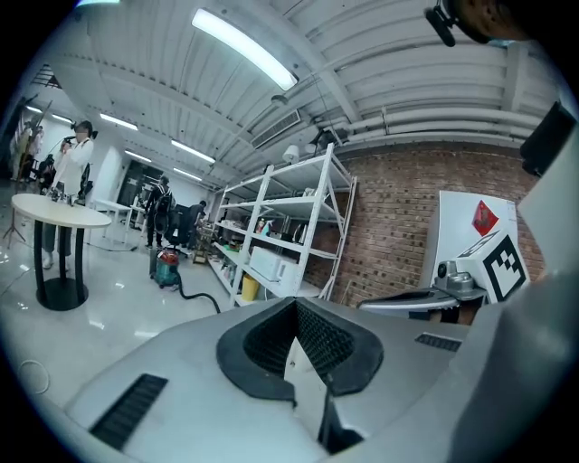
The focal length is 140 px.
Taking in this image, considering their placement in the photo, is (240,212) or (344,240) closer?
(344,240)

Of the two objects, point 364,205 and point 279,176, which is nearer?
point 364,205

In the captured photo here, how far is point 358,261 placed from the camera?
1365mm

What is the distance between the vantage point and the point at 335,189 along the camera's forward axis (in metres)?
1.700

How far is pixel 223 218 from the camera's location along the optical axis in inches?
134.46

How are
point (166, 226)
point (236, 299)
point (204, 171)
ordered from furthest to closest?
point (204, 171), point (166, 226), point (236, 299)

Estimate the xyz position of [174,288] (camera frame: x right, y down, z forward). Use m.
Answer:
(-1.552, 0.736, 1.392)

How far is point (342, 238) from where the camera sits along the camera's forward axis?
1.470m

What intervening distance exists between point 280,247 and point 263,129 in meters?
2.180

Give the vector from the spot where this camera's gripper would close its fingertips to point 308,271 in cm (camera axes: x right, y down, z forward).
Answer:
(19.1, 47.1, 164.9)

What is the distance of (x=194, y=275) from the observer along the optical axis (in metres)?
2.052

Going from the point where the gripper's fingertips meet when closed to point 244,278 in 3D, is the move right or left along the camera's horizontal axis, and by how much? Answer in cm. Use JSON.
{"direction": "left", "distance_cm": 59.7}

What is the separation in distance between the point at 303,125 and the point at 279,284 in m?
2.024

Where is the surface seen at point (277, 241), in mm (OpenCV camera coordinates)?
(-148, 95, 1294)

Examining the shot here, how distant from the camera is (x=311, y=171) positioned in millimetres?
1432

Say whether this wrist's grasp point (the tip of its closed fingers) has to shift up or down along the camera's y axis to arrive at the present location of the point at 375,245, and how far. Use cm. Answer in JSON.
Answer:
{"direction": "down", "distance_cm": 8.6}

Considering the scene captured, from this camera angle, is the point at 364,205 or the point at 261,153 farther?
the point at 261,153

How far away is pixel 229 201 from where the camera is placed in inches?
144.65

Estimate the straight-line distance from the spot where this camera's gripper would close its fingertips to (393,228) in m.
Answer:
1.477

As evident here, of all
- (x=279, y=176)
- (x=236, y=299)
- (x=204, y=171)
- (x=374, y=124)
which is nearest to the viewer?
(x=374, y=124)

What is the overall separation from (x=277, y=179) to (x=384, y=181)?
4.560ft

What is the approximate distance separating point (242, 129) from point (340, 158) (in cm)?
170.6

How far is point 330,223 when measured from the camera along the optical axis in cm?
171.3

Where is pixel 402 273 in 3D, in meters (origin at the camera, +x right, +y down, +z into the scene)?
(1.009, 0.386, 1.047)

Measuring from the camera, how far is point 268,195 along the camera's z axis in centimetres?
282.8

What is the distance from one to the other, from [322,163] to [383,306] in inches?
52.72

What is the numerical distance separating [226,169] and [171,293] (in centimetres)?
389.6
